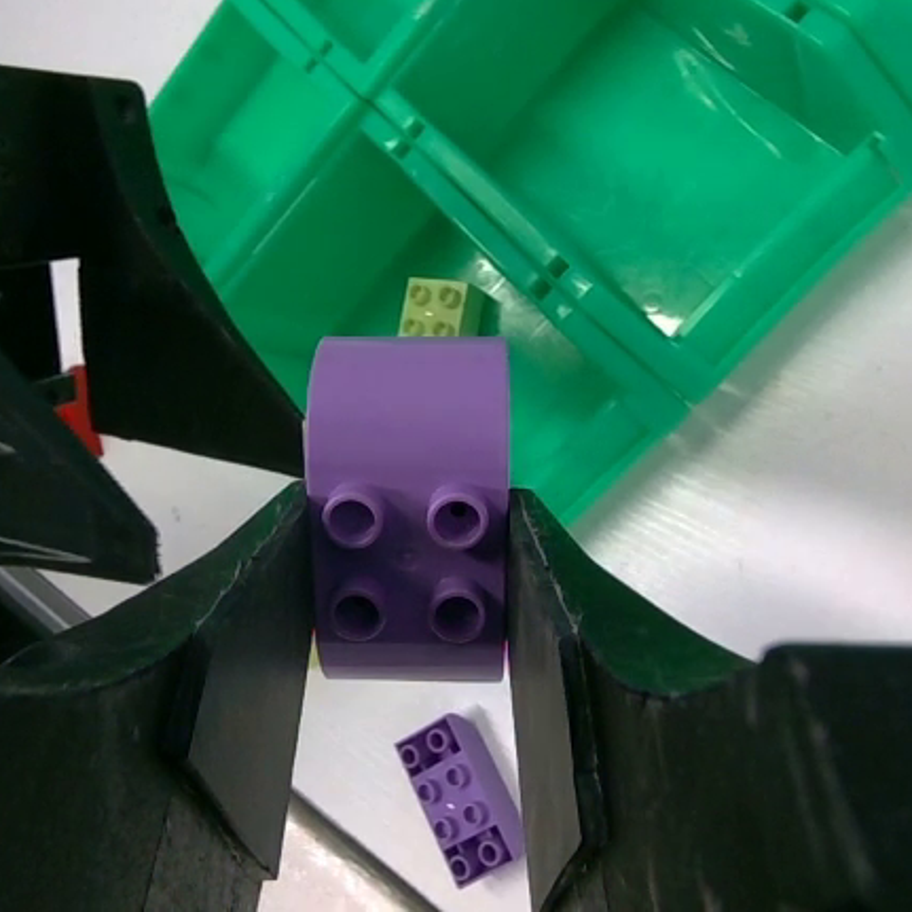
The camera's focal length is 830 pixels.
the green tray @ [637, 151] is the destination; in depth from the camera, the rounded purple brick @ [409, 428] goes farther
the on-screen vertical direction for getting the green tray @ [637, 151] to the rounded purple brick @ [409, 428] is down
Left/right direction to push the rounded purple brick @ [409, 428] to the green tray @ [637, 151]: right.
